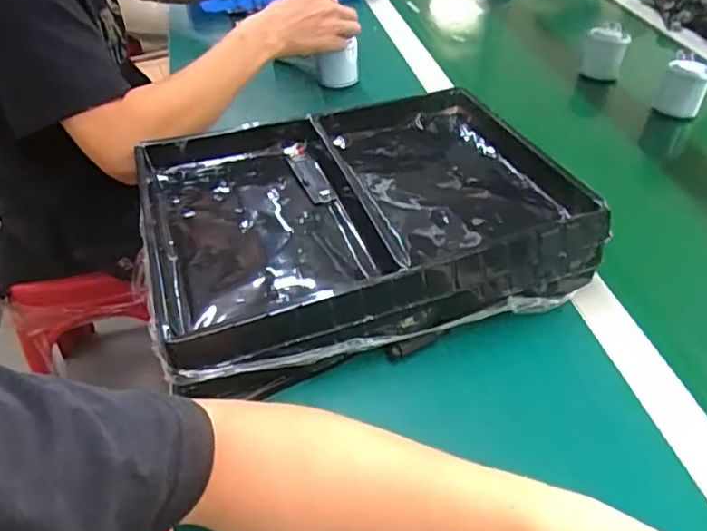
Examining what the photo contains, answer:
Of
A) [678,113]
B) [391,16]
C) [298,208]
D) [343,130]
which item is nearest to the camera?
[298,208]

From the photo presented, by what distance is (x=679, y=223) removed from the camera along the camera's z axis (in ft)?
4.760

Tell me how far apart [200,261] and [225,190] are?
10.3 centimetres

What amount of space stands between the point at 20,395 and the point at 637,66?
1.153 metres

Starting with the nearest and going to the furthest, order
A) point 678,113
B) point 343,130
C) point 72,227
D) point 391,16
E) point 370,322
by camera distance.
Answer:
point 370,322, point 343,130, point 678,113, point 72,227, point 391,16

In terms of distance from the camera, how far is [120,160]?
2.083 feet

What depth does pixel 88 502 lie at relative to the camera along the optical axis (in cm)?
26.9

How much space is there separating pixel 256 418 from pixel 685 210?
4.473 feet

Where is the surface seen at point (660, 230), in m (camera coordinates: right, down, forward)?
(0.752, -0.087, 1.473)

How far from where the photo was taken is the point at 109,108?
0.628 m

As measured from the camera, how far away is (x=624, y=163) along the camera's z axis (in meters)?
1.481

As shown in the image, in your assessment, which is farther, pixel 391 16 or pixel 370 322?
pixel 391 16

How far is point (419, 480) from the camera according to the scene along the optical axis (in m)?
0.294

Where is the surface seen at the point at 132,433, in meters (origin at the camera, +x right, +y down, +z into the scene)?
(-0.108, 0.082, 0.301)

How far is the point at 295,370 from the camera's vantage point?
46.4cm

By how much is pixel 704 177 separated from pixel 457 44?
2.285ft

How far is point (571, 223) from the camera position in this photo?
0.496 meters

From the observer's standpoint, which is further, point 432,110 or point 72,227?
point 72,227

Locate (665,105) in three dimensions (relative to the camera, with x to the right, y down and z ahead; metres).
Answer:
(0.414, -0.212, 0.788)

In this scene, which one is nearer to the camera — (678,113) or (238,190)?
(238,190)

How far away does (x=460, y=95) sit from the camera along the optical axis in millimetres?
687

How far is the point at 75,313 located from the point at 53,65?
482mm

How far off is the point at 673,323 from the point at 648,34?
73.0 cm
